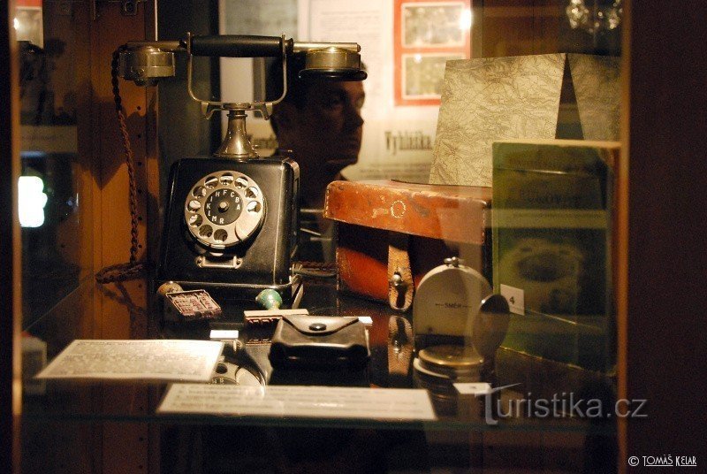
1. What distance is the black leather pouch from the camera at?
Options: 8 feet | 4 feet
4 feet
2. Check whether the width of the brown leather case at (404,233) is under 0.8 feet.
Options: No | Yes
Yes
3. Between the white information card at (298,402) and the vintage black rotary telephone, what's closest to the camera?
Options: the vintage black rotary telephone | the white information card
the white information card
